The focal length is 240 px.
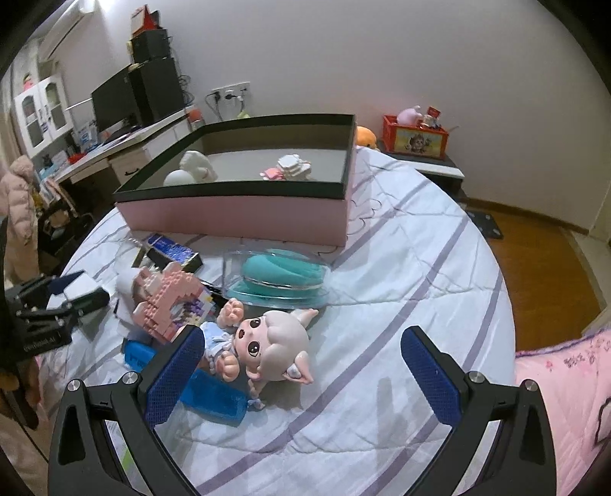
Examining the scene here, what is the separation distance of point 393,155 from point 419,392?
115.5 cm

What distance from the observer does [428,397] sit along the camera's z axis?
0.237 ft

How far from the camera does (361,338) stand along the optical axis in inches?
5.50

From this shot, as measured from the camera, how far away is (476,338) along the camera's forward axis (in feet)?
0.405

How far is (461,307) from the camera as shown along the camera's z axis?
0.465ft

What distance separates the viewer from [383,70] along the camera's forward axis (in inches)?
34.39

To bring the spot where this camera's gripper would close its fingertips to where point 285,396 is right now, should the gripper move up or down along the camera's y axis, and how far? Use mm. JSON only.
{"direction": "down", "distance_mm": 42}

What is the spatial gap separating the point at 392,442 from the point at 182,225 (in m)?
0.258

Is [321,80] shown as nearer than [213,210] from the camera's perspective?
No

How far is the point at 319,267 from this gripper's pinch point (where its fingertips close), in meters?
0.040

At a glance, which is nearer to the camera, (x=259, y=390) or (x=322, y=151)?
(x=259, y=390)

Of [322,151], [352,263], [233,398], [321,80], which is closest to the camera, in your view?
[233,398]

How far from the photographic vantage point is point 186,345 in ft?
0.283

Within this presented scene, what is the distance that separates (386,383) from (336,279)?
0.276 ft

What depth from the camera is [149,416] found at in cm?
5.1

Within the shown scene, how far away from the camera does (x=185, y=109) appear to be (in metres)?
1.038

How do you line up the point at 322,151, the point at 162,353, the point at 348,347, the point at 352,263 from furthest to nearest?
the point at 322,151, the point at 352,263, the point at 348,347, the point at 162,353

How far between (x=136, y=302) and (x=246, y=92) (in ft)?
4.545

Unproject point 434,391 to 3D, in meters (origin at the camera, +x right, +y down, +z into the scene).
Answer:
(0.051, 0.050, 0.069)

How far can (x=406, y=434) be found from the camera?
9.3 centimetres

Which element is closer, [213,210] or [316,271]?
[316,271]

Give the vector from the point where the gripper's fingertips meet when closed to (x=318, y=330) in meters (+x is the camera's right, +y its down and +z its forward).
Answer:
(0.010, 0.008, 0.019)

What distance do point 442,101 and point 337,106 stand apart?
617 millimetres

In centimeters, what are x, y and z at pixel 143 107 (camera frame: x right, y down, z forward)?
(-82.3, -80.6, 82.5)

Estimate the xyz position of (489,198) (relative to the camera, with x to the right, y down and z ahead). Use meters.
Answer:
(1.376, -0.458, 1.259)

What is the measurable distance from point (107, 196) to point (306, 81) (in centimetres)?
223.9

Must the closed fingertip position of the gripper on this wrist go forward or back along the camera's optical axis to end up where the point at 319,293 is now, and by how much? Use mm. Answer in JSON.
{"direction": "forward", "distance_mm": 20}
